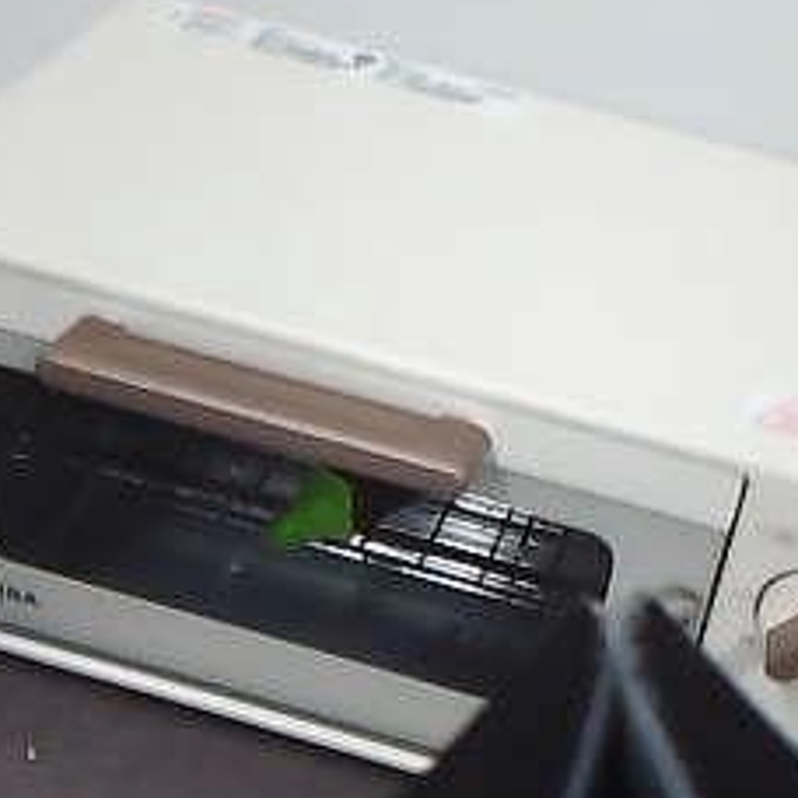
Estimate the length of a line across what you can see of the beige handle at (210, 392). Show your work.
Physical span ≈ 13.0 cm
Opposite edges: (50, 348), (475, 465)
Span in pixels = √((475 - 50)² + (465 - 348)²) = 441 px
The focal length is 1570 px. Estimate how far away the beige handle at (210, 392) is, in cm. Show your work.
Depth = focal length × physical span / span in pixels = 1570 × 13.0 / 441 = 46.3 cm
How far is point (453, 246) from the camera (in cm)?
52.9
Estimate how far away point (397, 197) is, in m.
0.549
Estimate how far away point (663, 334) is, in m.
0.510
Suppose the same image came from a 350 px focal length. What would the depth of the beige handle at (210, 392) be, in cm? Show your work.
Depth = focal length × physical span / span in pixels = 350 × 13.0 / 441 = 10.3 cm
